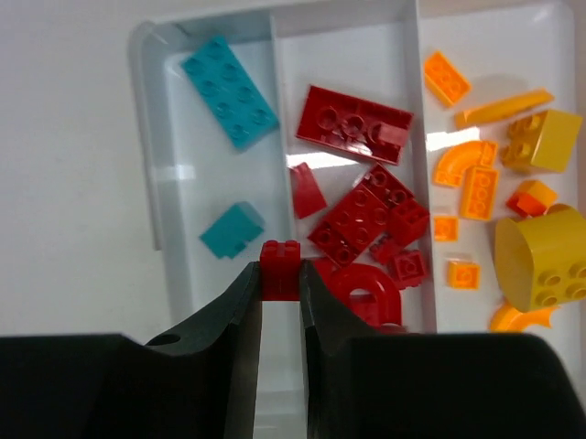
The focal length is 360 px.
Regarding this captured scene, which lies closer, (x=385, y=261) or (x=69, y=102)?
(x=385, y=261)

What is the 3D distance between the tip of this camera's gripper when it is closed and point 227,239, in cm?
7.5

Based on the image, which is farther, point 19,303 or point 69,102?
point 19,303

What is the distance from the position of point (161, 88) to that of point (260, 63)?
2.60 inches

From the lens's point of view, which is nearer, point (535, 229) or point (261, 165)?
point (535, 229)

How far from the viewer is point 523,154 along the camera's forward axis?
0.20 meters

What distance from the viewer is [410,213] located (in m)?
0.21

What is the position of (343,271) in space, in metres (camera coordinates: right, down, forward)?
(0.030, 0.031, 0.226)

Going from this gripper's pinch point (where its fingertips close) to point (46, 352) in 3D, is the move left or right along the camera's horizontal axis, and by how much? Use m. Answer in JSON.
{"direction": "left", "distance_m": 0.018}

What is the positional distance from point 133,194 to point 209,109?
8.3cm

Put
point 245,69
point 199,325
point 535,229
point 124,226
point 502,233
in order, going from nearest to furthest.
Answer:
point 199,325
point 535,229
point 502,233
point 245,69
point 124,226

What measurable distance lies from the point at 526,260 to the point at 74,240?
0.30 metres

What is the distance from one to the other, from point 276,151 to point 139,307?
0.15 meters

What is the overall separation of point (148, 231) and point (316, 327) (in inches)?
8.36

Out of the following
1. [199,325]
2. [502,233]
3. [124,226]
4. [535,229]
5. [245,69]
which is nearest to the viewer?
[199,325]

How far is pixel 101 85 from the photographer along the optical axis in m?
0.25

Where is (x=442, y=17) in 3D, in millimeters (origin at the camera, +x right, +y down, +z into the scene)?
(92, -127, 222)

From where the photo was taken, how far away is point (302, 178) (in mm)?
224

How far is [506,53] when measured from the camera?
0.726ft

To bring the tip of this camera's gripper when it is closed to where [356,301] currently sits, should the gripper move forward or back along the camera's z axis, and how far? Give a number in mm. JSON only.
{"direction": "forward", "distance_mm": 76}

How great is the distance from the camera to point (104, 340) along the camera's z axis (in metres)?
0.03

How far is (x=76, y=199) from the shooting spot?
262 mm

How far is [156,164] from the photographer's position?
216 mm

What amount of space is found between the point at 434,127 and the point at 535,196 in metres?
0.07

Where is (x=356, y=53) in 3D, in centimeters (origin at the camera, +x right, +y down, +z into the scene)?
(3.9, -10.7, 22.9)

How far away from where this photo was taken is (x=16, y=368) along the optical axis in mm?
32

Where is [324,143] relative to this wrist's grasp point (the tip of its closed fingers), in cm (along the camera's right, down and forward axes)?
(2.3, -6.6, 6.4)
